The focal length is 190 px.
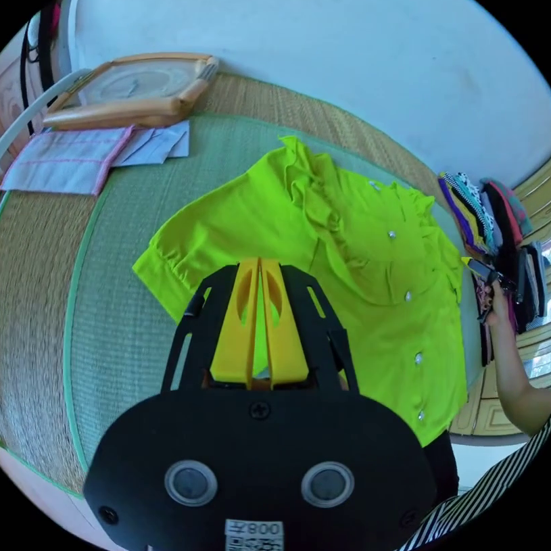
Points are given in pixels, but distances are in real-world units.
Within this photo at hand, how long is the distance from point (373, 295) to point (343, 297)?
7.2cm

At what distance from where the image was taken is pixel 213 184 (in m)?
0.27

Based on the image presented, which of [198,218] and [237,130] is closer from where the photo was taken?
[198,218]

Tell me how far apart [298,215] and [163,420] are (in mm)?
293

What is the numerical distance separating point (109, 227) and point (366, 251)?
1.394 feet

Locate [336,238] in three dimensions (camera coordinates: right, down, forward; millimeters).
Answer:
(102, -60, 308)

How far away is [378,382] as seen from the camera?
0.28 meters

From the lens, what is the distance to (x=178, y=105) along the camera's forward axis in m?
0.22

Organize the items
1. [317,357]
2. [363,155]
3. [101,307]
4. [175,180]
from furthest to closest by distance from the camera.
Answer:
[363,155]
[175,180]
[101,307]
[317,357]

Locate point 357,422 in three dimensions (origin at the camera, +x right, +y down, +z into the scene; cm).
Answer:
(2.6, 4.5, 4.5)

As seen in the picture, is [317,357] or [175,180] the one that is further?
[175,180]

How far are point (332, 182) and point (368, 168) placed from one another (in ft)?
0.67

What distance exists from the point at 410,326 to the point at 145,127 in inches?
26.40

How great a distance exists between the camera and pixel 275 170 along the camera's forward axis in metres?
0.29

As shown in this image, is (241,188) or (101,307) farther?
(241,188)

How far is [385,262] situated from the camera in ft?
1.15

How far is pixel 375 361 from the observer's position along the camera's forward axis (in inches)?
11.24

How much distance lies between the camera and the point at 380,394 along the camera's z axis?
0.888 ft

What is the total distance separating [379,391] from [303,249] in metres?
0.28

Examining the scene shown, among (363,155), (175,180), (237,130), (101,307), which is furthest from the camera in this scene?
(363,155)

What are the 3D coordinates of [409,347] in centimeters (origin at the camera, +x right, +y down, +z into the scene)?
(27.4, 14.8, 32.1)

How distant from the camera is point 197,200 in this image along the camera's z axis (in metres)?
0.24

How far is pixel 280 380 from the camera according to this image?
0.06 meters
